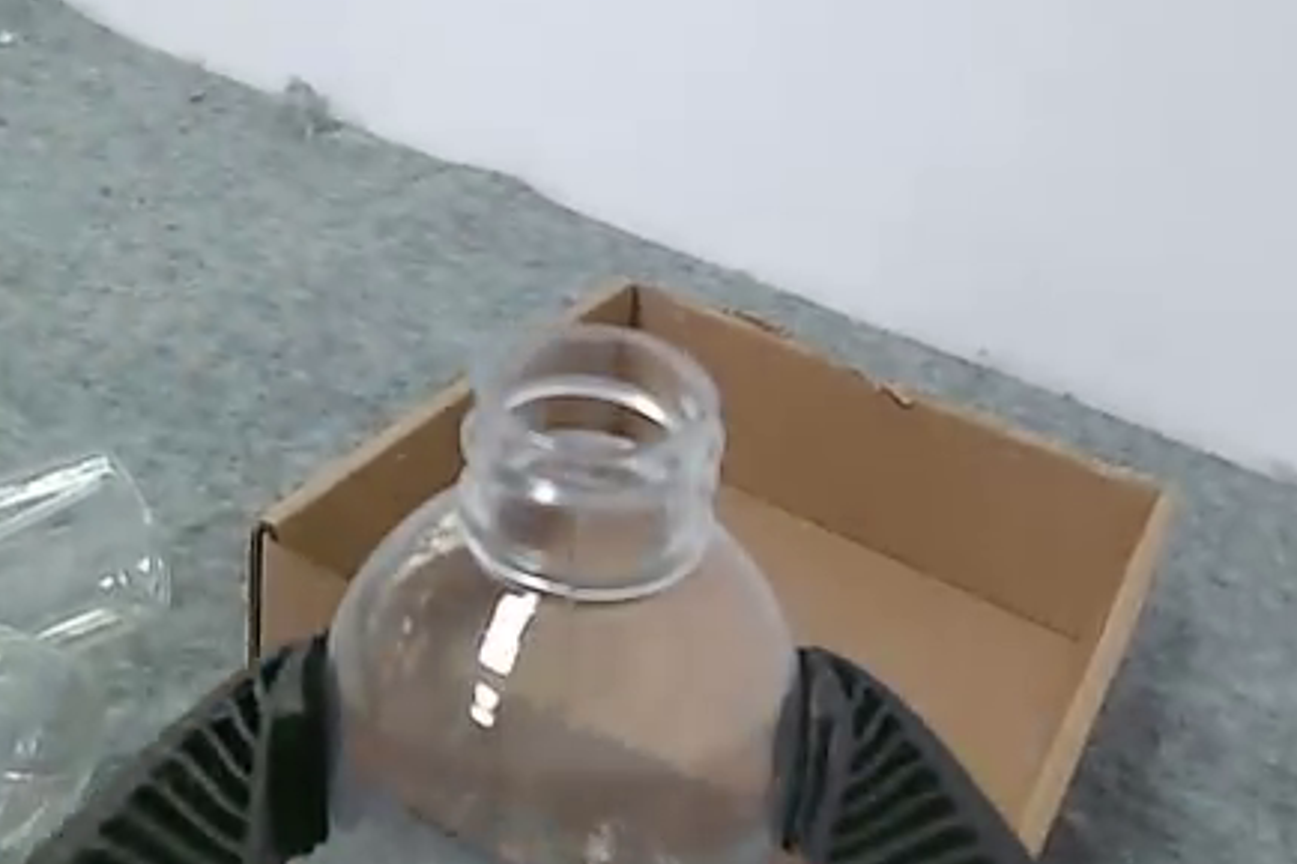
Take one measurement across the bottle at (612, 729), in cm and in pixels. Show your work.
Actual span ≈ 3.8 cm
Edges: (339, 720), (772, 735)
Span in pixels = √((772 − 339)² + (735 − 720)²) = 433 px
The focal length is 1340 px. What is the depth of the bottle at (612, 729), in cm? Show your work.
Depth = focal length × actual span ÷ span in pixels = 1340 × 3.8 ÷ 433 = 11.8 cm
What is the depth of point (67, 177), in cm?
52.0
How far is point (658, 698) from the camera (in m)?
0.113
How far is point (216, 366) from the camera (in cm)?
41.9
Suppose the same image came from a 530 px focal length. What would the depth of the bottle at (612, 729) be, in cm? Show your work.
Depth = focal length × actual span ÷ span in pixels = 530 × 3.8 ÷ 433 = 4.7 cm
